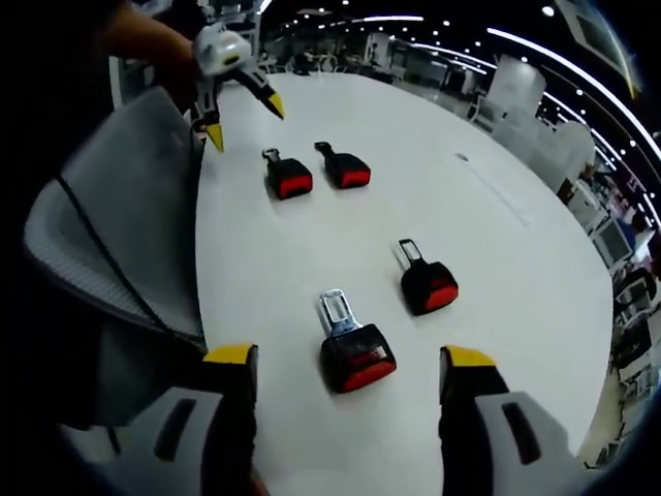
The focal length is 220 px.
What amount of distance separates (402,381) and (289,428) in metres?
0.105

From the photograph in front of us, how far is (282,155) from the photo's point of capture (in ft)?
1.181

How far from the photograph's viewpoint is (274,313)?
0.191 m

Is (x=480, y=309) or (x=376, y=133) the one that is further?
(x=376, y=133)

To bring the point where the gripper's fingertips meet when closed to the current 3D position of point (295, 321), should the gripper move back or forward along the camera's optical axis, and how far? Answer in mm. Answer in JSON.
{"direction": "forward", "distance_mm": 63}

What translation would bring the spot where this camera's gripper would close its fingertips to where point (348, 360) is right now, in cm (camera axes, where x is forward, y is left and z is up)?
(2.1, -0.4, -1.7)

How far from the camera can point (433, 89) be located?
3451mm

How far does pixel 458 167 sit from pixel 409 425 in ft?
1.683

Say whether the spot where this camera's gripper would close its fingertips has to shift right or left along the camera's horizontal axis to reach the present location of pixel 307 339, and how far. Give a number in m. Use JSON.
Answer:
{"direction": "left", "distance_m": 0.030}

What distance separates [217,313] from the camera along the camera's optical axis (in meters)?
0.181

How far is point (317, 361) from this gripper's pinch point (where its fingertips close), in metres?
0.058

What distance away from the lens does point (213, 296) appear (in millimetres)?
190

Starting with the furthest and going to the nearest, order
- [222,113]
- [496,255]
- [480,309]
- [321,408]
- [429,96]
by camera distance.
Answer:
[429,96] > [222,113] > [496,255] > [480,309] > [321,408]

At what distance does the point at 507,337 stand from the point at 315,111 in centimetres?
69.2

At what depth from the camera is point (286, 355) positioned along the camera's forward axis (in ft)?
0.555

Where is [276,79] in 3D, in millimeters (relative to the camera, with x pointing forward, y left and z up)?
(998, 374, 1069)

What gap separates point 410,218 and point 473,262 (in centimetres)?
11.0

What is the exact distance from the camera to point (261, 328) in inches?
7.11

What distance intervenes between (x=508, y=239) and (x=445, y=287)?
243 millimetres

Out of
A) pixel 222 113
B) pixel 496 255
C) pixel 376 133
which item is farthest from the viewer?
pixel 222 113

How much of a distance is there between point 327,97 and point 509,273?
81.5 centimetres

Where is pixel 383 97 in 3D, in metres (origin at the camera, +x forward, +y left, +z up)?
(0.834, -0.222, 0.735)

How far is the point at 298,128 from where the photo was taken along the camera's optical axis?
0.448 meters

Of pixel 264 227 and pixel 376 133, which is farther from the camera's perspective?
pixel 376 133

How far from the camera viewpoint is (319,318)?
0.636ft

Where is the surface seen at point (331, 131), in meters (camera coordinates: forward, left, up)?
(0.452, 0.014, 0.279)

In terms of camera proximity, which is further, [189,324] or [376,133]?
[376,133]
